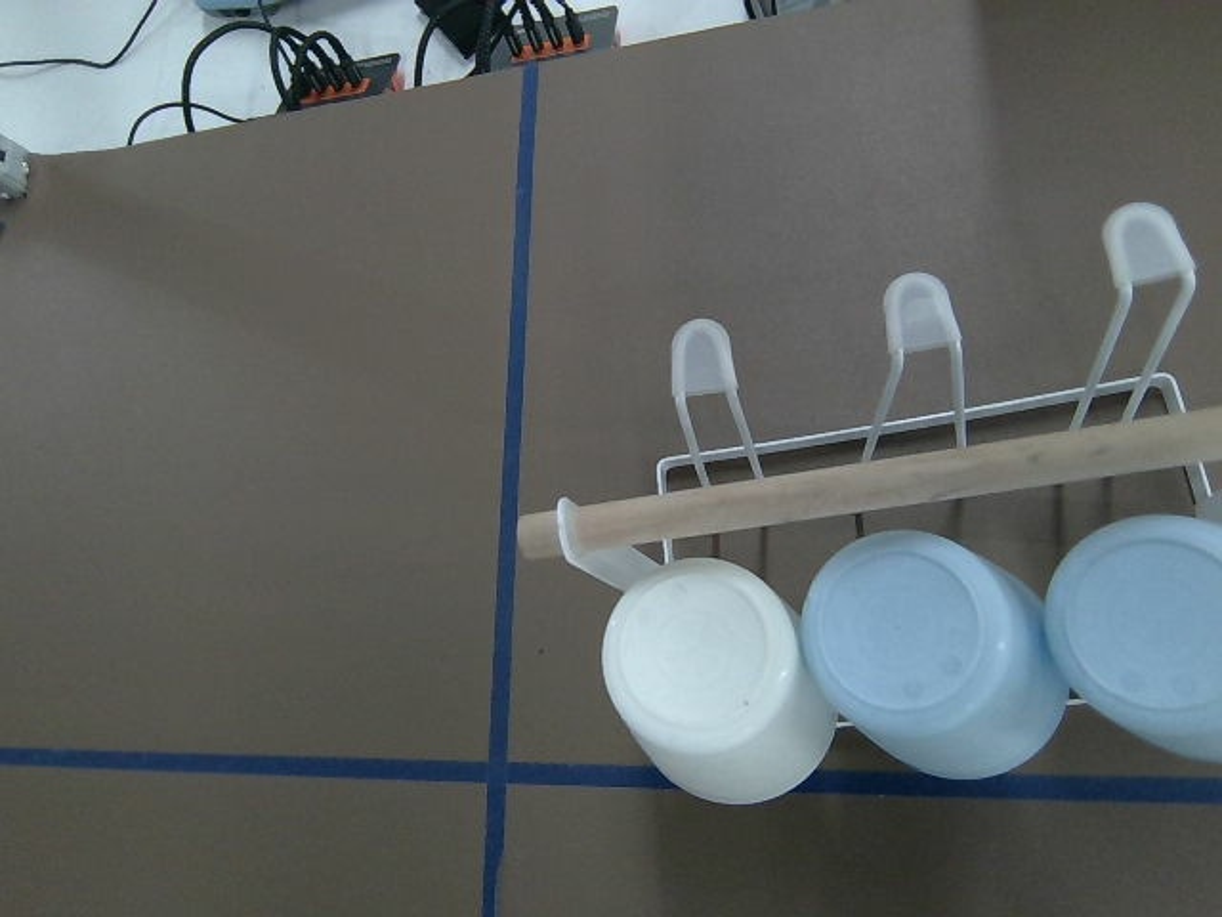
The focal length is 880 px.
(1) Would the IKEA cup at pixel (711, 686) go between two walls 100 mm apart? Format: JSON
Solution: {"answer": true}
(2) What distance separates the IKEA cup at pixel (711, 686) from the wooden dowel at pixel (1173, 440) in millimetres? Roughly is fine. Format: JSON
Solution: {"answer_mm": 133}
